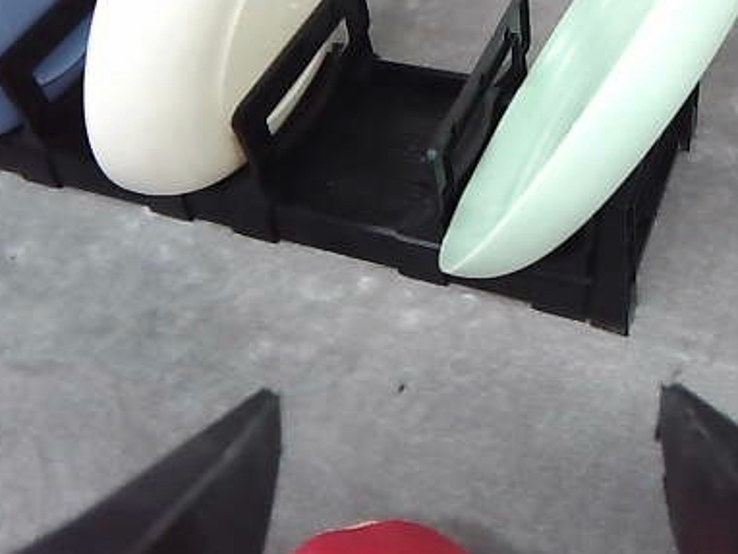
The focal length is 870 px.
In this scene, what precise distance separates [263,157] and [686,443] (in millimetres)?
299

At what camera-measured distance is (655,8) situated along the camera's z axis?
0.226 m

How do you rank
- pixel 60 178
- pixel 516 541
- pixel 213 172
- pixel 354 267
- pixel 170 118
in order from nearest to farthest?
pixel 516 541 → pixel 170 118 → pixel 213 172 → pixel 354 267 → pixel 60 178

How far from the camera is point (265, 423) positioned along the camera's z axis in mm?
119

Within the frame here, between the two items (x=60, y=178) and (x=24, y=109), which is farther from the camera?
(x=60, y=178)

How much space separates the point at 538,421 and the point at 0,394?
0.230 meters

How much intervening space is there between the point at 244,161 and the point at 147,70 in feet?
0.272

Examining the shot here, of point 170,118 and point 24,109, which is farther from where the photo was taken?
point 24,109

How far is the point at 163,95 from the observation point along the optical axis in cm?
32.4

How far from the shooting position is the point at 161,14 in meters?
0.303

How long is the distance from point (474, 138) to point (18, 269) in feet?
0.762

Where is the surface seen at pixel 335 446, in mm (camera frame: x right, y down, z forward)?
(-13, 66, 350)

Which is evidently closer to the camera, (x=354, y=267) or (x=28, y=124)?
(x=354, y=267)

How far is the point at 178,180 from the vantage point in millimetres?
364

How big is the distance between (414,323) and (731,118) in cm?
18.4

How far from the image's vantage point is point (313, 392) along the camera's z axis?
366 mm

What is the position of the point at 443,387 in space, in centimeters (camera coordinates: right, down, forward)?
(3.0, 4.4, 35.3)

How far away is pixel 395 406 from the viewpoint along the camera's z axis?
35.4 centimetres

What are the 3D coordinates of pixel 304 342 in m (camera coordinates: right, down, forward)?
(-0.027, 0.028, 0.382)

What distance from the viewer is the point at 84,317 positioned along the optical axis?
16.43 inches

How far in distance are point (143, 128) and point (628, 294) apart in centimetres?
19.2

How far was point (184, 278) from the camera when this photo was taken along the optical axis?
0.419 m

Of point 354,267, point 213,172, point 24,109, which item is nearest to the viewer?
point 213,172
